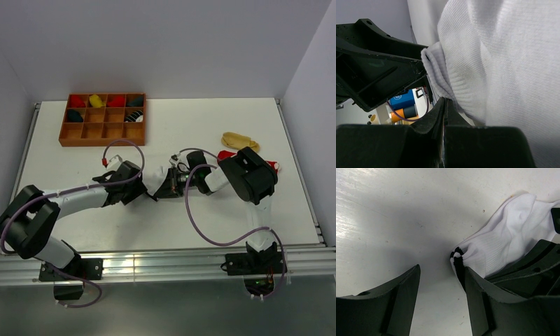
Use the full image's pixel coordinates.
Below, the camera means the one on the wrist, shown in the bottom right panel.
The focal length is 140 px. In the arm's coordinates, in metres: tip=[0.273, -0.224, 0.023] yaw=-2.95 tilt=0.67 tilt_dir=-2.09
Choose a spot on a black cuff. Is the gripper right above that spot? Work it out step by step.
Black cuff: at (457, 260)
Where the gripper would land: (436, 263)
Error right in the picture ≈ 0.020 m
Error up in the picture ≈ 0.005 m
Picture right, in the arm's axes = (cos(yaw), sin(yaw)) = (cos(-2.95), sin(-2.95)) = (-0.982, -0.190)
Picture up, in the arm's axes = (-sin(yaw), cos(yaw)) = (0.190, -0.982)
Move = error right · picture right + error up · picture up = 0.020 · (-0.982, -0.190) + 0.005 · (0.190, -0.982) = (-0.019, -0.009) m
Goal = tip + move = (0.273, -0.224) + (-0.019, -0.009) = (0.254, -0.233) m
Length of the move = √((-0.019)² + (-0.009)²) = 0.021 m
Lined up (within 0.02 m)? 0.021 ≥ 0.02, so no
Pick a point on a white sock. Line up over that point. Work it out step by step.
White sock: at (511, 238)
Where the gripper would land: (436, 263)
Error right in the picture ≈ 0.112 m
Error up in the picture ≈ 0.019 m
Picture right, in the arm's axes = (cos(yaw), sin(yaw)) = (cos(-2.95), sin(-2.95)) = (-0.982, -0.190)
Picture up, in the arm's axes = (-sin(yaw), cos(yaw)) = (0.190, -0.982)
Move = error right · picture right + error up · picture up = 0.112 · (-0.982, -0.190) + 0.019 · (0.190, -0.982) = (-0.106, -0.040) m
Goal = tip + move = (0.273, -0.224) + (-0.106, -0.040) = (0.167, -0.264) m
Length of the move = √((-0.106)² + (-0.040)²) = 0.113 m
Lined up to begin with (within 0.02 m)? 0.113 ≥ 0.02, so no
